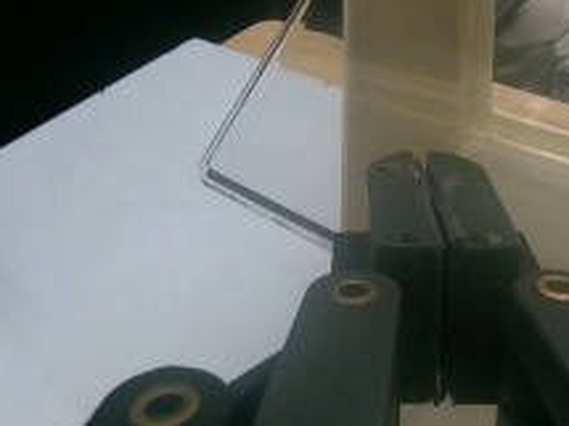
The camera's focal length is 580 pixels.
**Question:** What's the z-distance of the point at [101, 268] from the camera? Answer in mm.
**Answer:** ~437 mm

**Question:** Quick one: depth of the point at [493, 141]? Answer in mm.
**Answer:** ~248 mm

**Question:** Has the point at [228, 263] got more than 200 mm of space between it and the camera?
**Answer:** yes

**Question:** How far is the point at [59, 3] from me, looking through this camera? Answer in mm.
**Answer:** ~1075 mm

